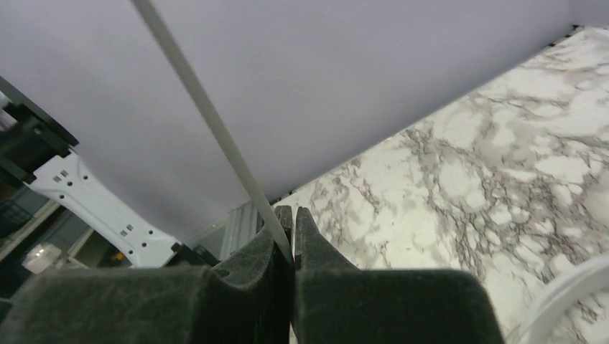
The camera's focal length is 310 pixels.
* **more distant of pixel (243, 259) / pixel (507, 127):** Pixel (507, 127)
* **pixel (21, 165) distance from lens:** 37.5 centimeters
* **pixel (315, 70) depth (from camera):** 61.5 centimeters
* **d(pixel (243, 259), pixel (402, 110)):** 64.7 centimeters
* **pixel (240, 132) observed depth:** 66.7 centimeters
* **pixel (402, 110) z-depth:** 67.0 centimeters
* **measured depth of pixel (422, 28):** 59.1 centimeters
